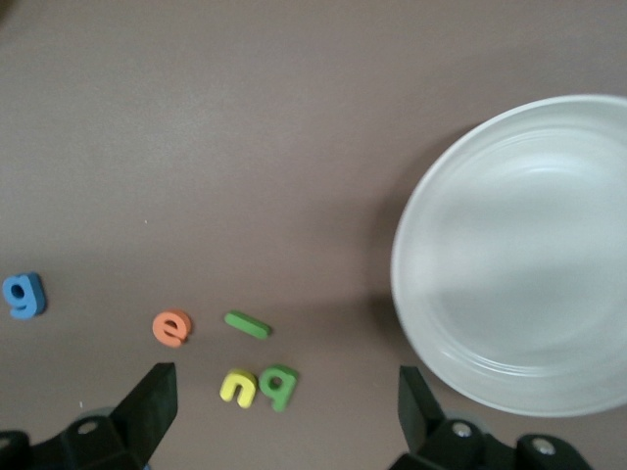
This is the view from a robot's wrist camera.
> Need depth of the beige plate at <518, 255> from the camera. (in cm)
24.6 cm.
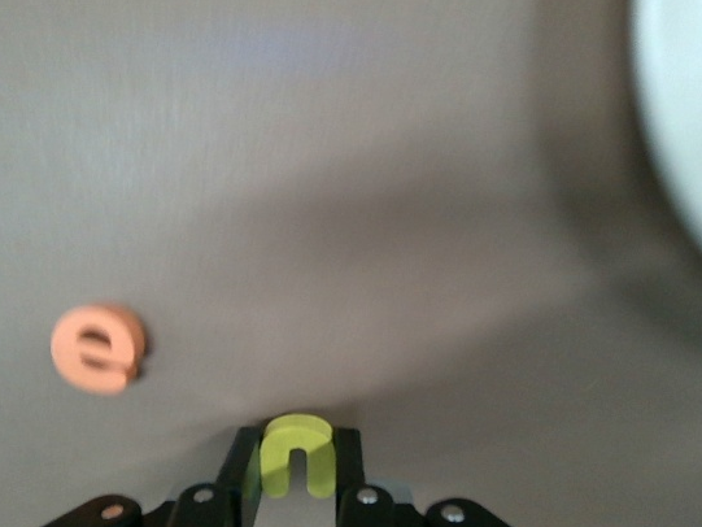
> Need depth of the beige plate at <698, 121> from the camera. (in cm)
14.1 cm.
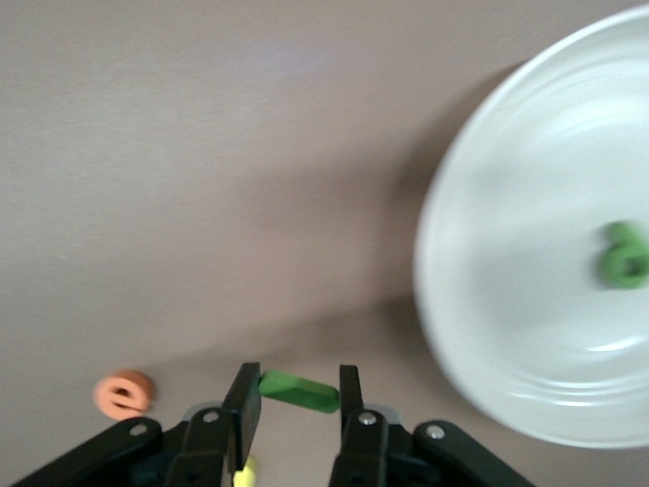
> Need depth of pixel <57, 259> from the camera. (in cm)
19.2 cm.
